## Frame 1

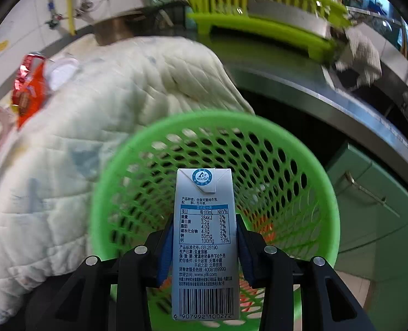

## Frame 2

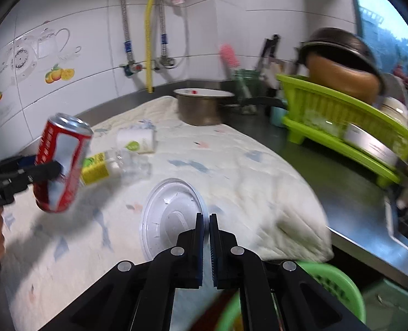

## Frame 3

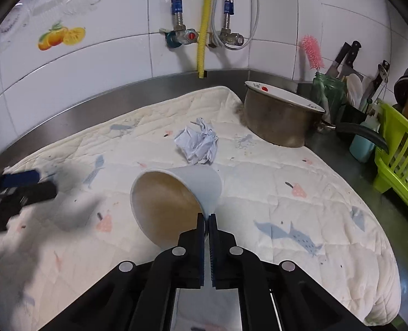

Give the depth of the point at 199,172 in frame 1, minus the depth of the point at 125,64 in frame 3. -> -14.9 centimetres.
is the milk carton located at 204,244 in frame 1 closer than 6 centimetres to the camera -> No.
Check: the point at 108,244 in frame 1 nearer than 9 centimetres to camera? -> No.
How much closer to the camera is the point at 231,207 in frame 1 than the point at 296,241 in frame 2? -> 16.0 centimetres.
